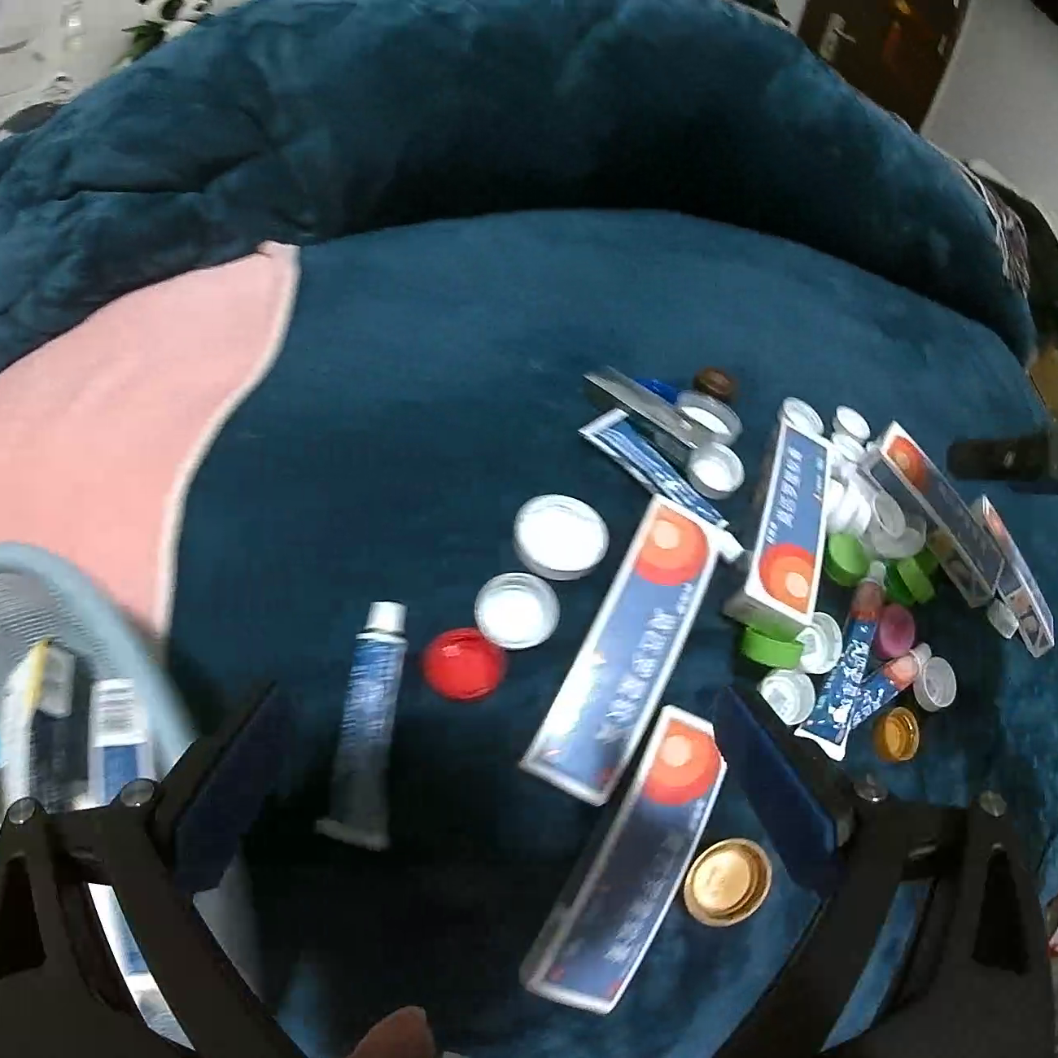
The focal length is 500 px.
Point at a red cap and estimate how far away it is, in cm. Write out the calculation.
Position in the image: (464, 664)
Opposite edges: (432, 641), (493, 691)
Size in pixels = sqrt((493 - 432)**2 + (691 - 641)**2) = 79 px
Real size ~ 3.0 cm
Distance = focal length * real size / size in pixels = 500 * 3.0 / 79 = 19.0 cm
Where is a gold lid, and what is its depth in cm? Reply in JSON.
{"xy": [726, 881], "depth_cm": 14.9}
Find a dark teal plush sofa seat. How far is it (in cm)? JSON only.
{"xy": [431, 343], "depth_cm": 28.2}
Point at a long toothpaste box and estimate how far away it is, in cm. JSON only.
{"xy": [635, 847], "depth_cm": 14.8}
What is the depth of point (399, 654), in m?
0.187
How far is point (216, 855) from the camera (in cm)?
6.3
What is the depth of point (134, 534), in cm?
20.1
